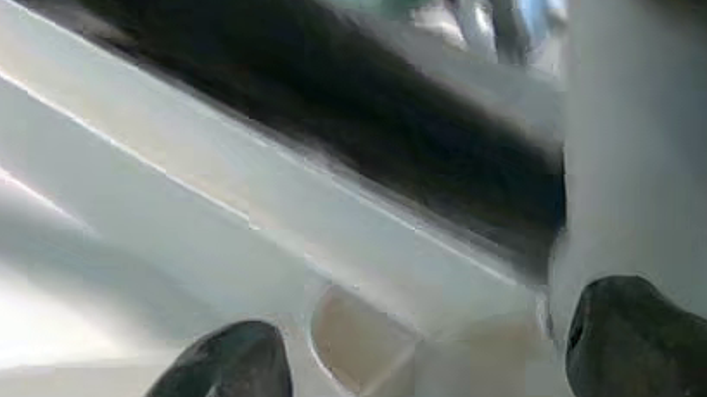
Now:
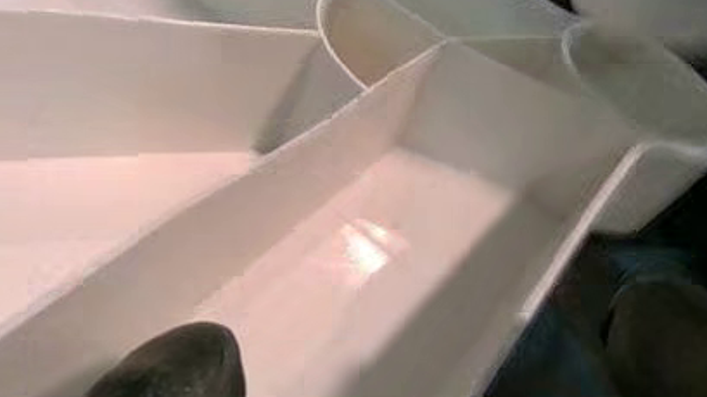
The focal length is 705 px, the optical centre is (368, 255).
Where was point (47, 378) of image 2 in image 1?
out of view
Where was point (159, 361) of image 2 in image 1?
on the gripper
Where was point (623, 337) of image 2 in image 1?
on the gripper
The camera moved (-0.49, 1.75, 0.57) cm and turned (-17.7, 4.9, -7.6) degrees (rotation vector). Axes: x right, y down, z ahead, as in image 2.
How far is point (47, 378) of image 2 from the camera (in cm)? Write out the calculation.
In image 1: out of view, so can't triangulate
Estimated depth ≈ 9.9 cm
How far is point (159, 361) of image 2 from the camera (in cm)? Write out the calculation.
In image 1: it moves with the camera, so can't triangulate
Estimated depth ≈ 8.1 cm
